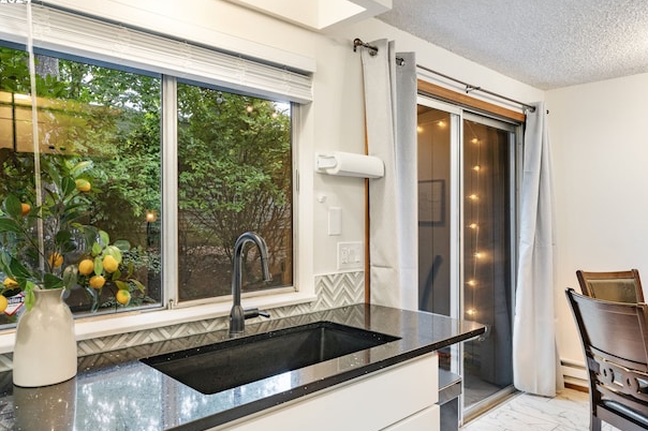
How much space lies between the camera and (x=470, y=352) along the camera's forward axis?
10.6 ft

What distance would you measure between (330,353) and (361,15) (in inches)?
54.1

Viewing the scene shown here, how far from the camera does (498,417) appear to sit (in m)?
3.09

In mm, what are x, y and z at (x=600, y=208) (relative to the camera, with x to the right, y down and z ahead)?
(2158, -54, 3517)

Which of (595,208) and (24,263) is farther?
(595,208)

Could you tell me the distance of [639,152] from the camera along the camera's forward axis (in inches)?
131

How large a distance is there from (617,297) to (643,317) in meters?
1.05

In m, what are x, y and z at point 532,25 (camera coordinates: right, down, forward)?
(1.13, -1.03, 2.44)

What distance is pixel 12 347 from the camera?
4.03 ft

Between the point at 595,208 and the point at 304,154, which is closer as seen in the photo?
the point at 304,154

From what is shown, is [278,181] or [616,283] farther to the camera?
[616,283]

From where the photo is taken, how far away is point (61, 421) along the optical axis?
3.00 ft

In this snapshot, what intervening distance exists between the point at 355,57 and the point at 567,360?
3052mm

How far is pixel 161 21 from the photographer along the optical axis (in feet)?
5.04

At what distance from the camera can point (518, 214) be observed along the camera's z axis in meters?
3.60

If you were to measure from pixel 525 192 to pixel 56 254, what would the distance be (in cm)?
315

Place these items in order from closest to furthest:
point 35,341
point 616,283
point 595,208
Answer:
point 35,341 < point 616,283 < point 595,208

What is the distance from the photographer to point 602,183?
3500 millimetres

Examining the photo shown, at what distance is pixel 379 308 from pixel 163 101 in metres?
1.26

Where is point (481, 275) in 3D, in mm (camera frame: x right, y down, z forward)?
(1165, 442, 3337)

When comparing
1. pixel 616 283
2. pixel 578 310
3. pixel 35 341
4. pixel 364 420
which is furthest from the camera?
pixel 616 283

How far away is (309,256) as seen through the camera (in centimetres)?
202

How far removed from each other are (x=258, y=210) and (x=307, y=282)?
1.28 ft
